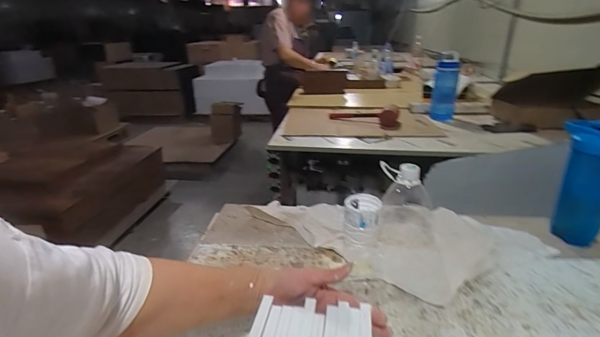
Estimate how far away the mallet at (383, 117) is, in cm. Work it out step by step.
Endpoints: (329, 118), (398, 118)
Physical size: about 29.8 cm
Apparent size = 398 - 329 = 69 px
Focal length: about 340 px
Distance = focal length * physical size / apparent size = 340 * 29.8 / 69 = 146.8 cm
